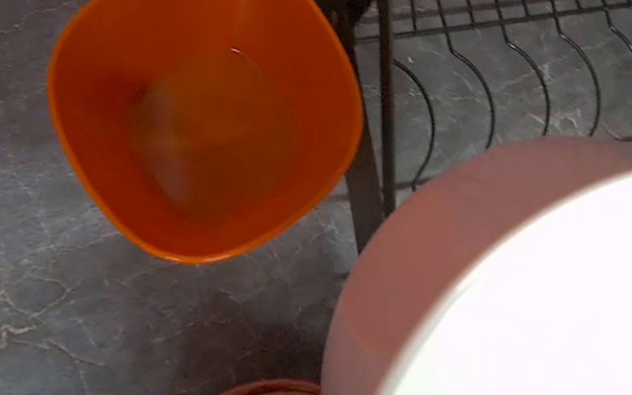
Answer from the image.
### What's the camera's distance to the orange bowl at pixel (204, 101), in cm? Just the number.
28.3

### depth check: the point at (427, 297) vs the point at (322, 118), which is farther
point at (322, 118)

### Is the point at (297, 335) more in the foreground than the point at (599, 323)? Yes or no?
no

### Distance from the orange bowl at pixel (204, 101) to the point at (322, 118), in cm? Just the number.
7.0

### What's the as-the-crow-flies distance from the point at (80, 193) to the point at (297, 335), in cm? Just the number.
12.6

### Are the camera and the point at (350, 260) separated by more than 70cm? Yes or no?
no

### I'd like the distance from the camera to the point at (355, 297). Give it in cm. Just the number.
9.8

